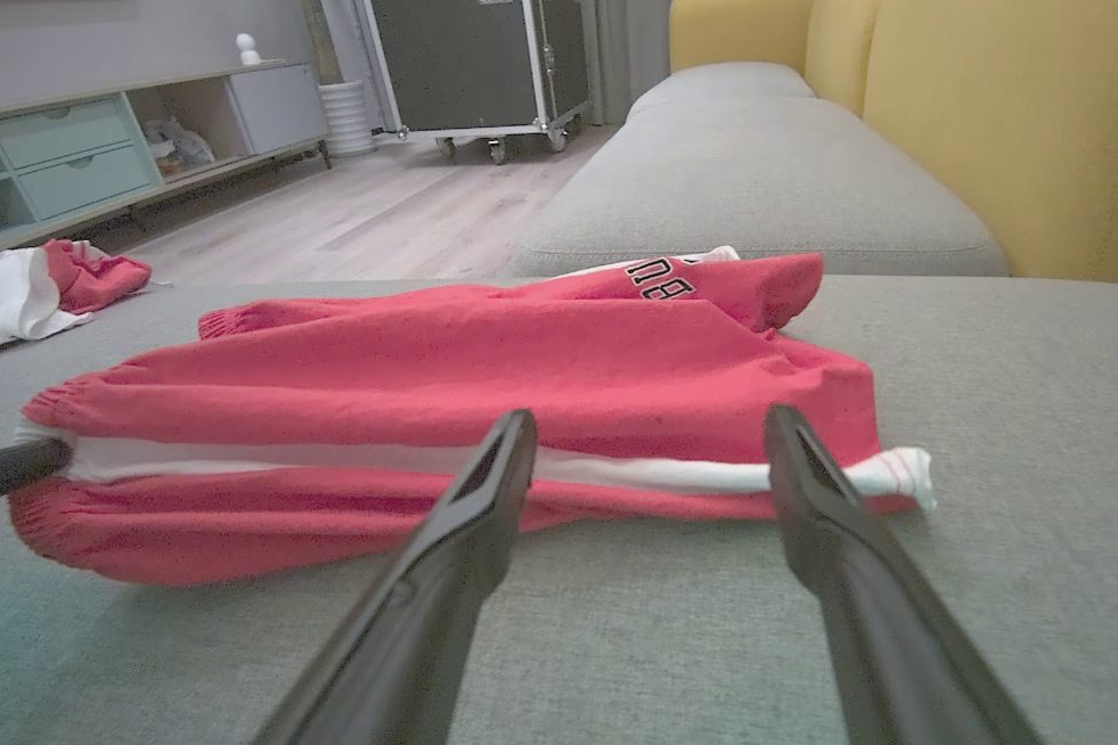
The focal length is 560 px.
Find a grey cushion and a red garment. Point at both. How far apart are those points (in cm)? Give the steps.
Grey cushion: pixel (1051, 473), depth ≈ 22.6 cm
Red garment: pixel (459, 370), depth ≈ 22.2 cm
Offset across the image ≈ 24.2 cm
Depth offset = 22.6 - 22.2 = 0.4 cm
Straight-line distance = sqrt(offset across the image^2 + depth offset^2) = sqrt(24.2^2 + 0.4^2) = 24.2 cm
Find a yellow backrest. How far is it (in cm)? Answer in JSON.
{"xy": [1107, 97], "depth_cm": 48.2}
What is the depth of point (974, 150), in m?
0.730
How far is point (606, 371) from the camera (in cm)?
23.4
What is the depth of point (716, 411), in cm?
21.0
